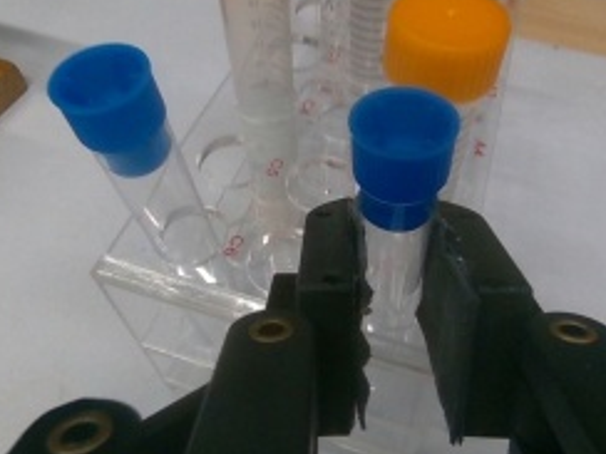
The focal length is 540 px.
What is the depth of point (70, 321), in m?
0.188
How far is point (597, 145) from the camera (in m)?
0.243
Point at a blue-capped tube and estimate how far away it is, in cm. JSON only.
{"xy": [105, 95], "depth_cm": 8.6}
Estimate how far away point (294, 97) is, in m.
0.134
